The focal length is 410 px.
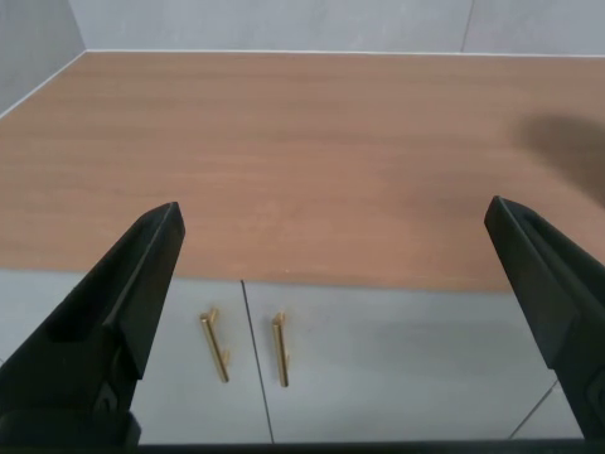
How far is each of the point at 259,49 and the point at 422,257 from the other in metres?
0.64

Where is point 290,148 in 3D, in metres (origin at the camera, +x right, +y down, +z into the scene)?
(-0.016, -0.109, 0.571)

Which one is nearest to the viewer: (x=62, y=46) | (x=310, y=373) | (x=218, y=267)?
(x=218, y=267)

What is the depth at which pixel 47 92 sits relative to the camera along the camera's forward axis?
72.4 cm

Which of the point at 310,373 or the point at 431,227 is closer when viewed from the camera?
the point at 431,227

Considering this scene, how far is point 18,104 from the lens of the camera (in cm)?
69.2

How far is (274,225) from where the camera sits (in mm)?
450

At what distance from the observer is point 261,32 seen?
2.750 ft

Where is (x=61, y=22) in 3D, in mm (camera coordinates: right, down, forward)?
(-460, -391, 787)

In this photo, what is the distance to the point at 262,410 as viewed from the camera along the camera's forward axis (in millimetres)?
720

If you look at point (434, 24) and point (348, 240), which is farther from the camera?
point (434, 24)

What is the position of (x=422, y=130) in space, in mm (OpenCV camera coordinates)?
(178, -143, 607)

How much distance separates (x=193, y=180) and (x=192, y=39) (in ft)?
1.60

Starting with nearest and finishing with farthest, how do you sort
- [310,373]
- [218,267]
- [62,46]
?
[218,267] → [310,373] → [62,46]

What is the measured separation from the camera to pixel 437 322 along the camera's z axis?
459mm

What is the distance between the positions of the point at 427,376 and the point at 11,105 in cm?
78.4

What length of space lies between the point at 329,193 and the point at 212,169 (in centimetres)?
15.7

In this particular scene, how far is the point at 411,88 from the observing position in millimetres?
723

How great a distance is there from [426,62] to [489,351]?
576 mm

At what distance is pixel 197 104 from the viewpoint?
67.8 centimetres

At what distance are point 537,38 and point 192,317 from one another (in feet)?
2.73

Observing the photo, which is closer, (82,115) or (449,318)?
(449,318)

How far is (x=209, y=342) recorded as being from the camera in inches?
19.30
